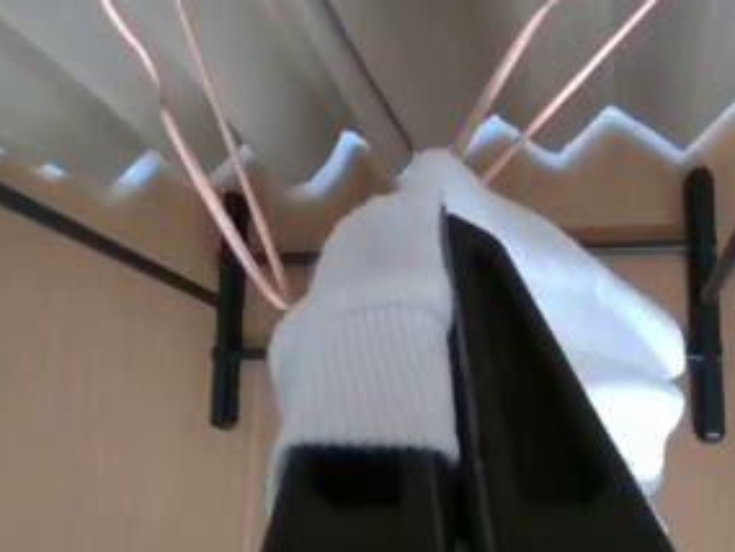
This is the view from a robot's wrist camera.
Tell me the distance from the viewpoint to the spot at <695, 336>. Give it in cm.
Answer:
122.7 centimetres.
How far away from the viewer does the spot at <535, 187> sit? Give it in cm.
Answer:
137.0 centimetres.
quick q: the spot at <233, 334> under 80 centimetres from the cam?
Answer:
No.
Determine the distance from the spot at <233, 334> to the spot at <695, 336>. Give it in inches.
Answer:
28.5 inches.
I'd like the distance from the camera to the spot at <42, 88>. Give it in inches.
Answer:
48.1 inches.
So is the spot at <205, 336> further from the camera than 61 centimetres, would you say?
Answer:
Yes.
